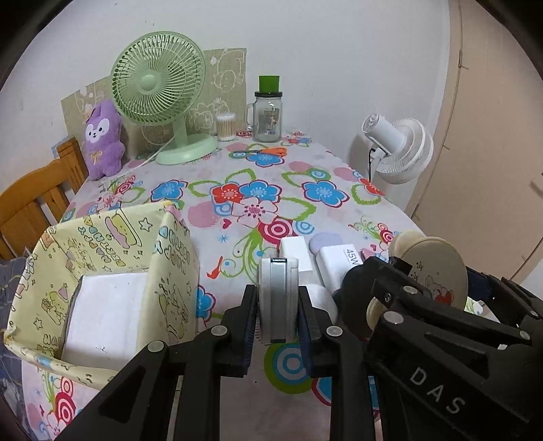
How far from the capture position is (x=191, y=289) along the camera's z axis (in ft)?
0.59

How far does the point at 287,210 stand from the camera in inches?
12.27

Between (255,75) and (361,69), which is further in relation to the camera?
(361,69)

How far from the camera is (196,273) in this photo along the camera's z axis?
0.684 feet

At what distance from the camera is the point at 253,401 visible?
0.14 metres

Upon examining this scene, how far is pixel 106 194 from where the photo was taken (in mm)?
358

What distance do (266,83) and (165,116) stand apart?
254 millimetres

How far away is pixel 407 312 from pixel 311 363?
0.04m

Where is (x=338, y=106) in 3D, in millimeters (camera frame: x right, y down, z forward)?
(241, -487, 637)

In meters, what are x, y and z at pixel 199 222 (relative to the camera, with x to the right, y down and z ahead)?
(-0.107, -0.022, 0.290)

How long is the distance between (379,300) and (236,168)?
0.39m

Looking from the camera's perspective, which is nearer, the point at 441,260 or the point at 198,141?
the point at 441,260

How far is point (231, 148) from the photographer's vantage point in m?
0.49

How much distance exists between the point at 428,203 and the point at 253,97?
1.14 meters

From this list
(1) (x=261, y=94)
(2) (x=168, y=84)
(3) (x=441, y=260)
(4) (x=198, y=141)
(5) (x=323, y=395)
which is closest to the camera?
(3) (x=441, y=260)

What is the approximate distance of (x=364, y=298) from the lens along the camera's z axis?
0.16m

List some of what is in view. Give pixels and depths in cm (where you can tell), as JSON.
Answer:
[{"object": "white fan", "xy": [397, 149], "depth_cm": 61.3}, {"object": "flowered tablecloth", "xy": [258, 190], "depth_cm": 35.2}, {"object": "green-lidded jar", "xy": [268, 115], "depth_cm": 46.9}, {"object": "white box", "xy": [105, 315], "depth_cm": 16.9}, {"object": "wooden chair", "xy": [34, 203]}, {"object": "yellow patterned fabric bin", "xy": [101, 244], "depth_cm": 17.0}]

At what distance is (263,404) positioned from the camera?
135mm
